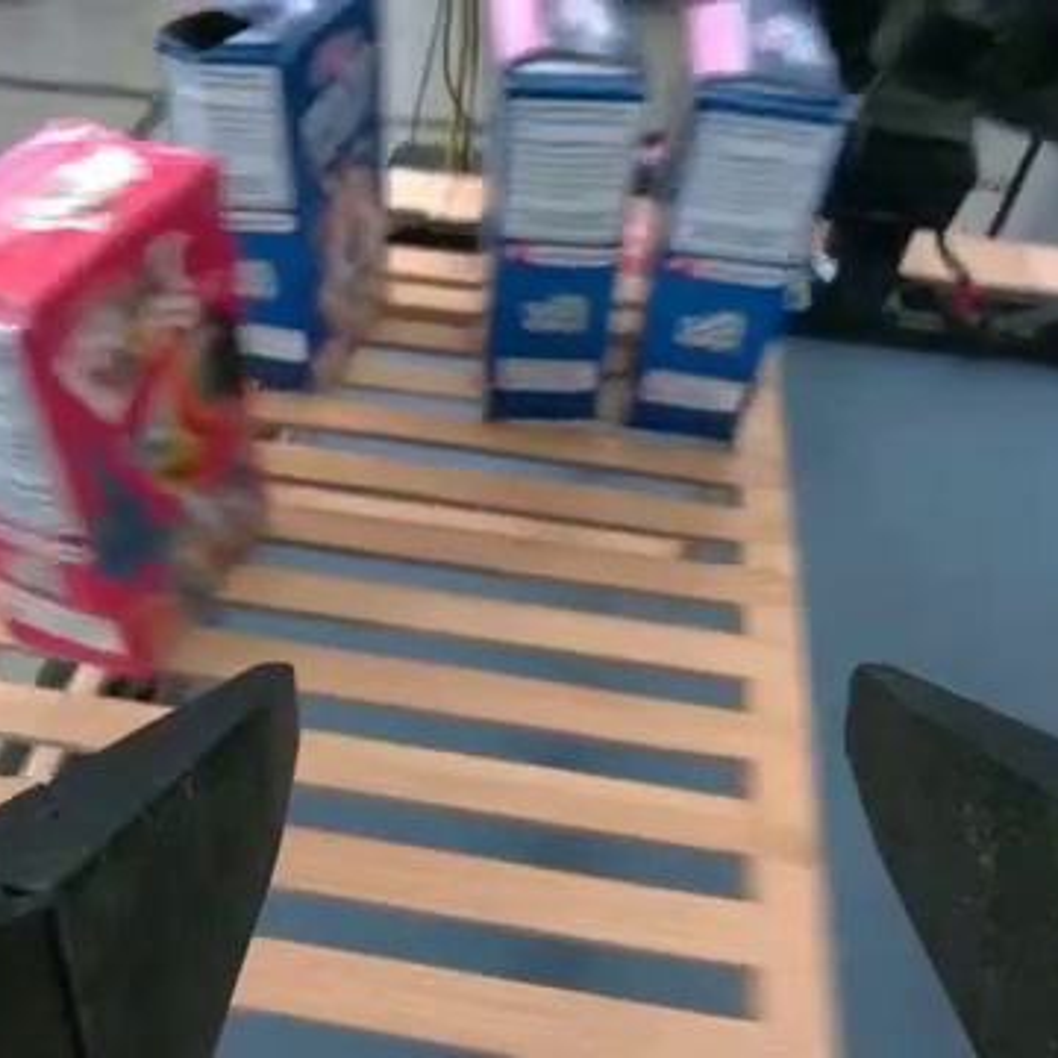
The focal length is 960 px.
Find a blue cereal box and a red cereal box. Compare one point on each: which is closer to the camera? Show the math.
Blue cereal box: at (562, 127), depth ≈ 26.3 cm
Red cereal box: at (48, 280), depth ≈ 18.2 cm
Comparison: 18.2 < 26.3
Closer: red cereal box
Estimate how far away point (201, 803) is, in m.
0.079
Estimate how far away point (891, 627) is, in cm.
51.2
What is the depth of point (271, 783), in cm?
9.6
